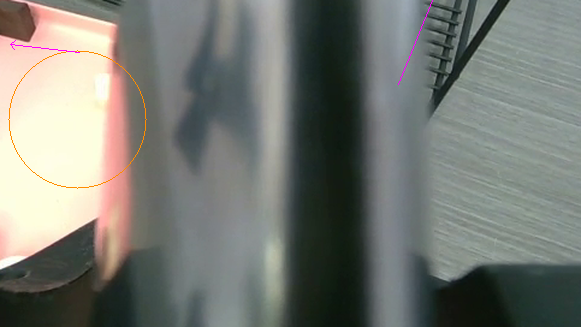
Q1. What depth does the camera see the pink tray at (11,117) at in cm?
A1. Roughly 31.4 centimeters.

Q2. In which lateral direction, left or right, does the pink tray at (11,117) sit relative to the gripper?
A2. Left.

